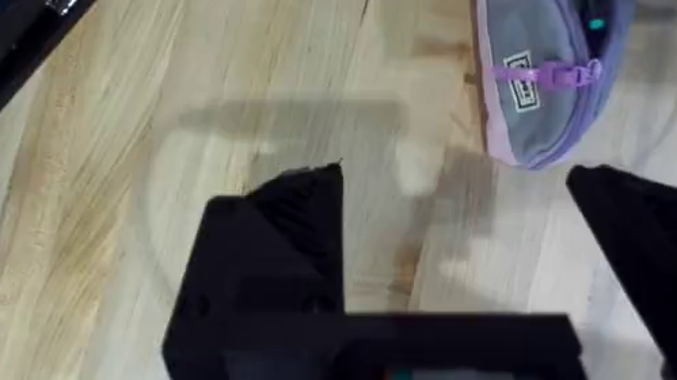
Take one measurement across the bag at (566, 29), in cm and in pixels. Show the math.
Real size ≈ 10.1 cm
Edge pixels: (478, 29), (627, 29)
Size in pixels = 627 - 478 = 149 px
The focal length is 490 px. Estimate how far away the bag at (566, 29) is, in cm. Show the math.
Distance = focal length × real size / size in pixels = 490 × 10.1 / 149 = 33.2 cm
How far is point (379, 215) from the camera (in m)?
0.386
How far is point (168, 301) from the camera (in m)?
0.375
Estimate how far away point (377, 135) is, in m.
0.389
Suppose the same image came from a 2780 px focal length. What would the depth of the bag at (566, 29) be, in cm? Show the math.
Distance = focal length × real size / size in pixels = 2780 × 10.1 / 149 = 188.4 cm
